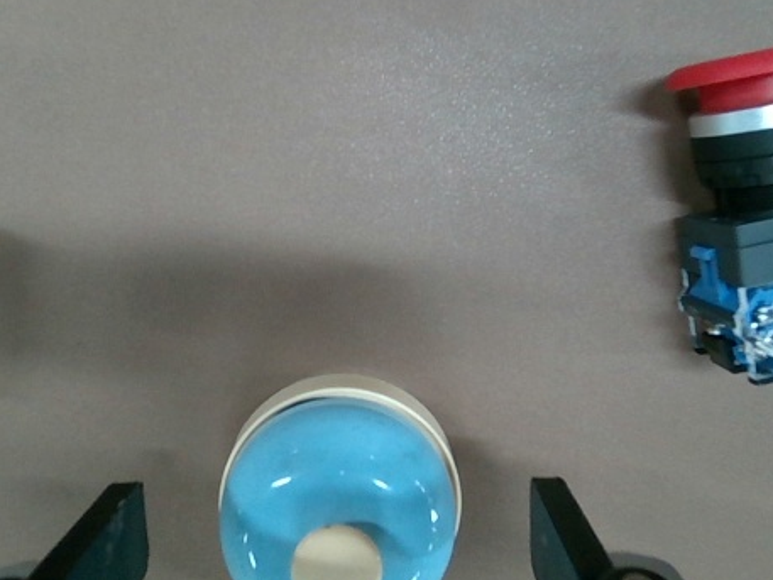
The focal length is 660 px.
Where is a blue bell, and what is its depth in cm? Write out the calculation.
Position in the image: (340, 531)
Endpoints: (220, 508), (459, 508)
Size in pixels = 459 − 220 = 239 px
Real size ≈ 5.6 cm
Depth = focal length × real size / size in pixels = 660 × 5.6 / 239 = 15.5 cm
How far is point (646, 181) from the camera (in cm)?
17.6
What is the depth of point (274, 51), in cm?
16.9
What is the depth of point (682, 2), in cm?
17.2
